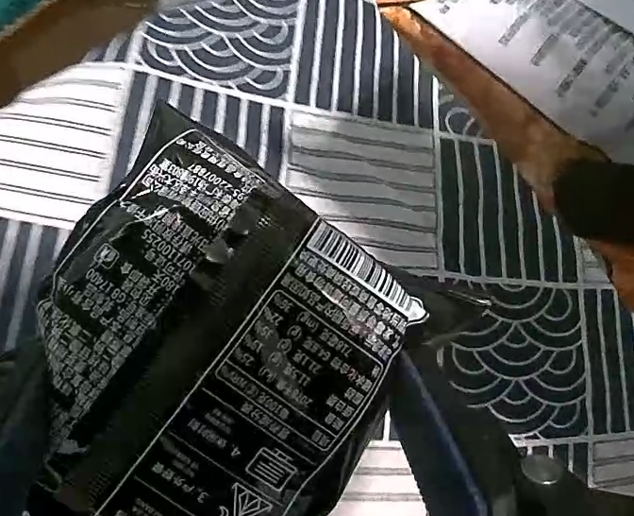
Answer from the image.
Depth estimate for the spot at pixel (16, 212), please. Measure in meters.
0.213 meters
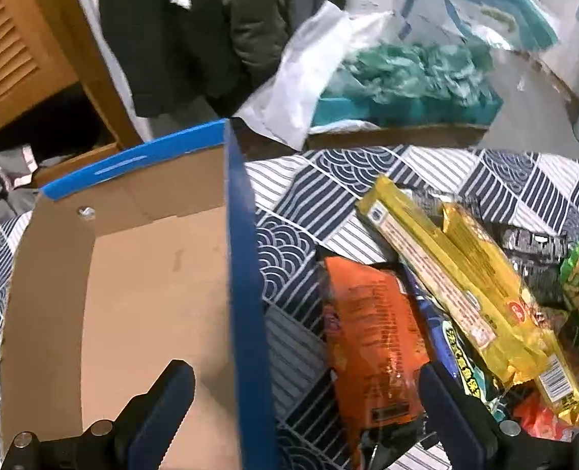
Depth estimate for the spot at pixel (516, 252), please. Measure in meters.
0.253 meters
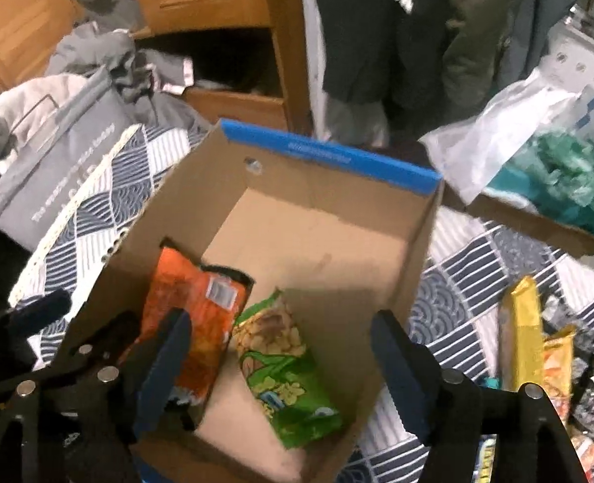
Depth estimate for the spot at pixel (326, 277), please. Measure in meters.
0.316 meters
